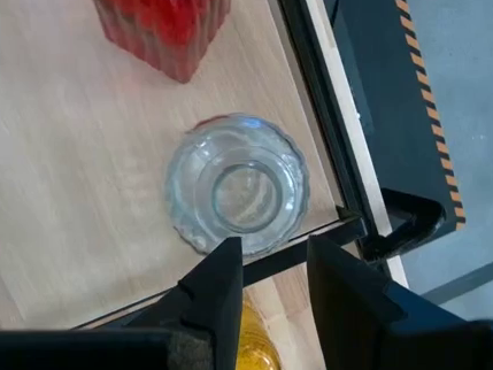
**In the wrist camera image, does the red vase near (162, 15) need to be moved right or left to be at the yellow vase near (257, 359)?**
Right

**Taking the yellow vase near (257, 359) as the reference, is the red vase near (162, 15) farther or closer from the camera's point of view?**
Closer

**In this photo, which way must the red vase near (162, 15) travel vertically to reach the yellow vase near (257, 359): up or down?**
Down

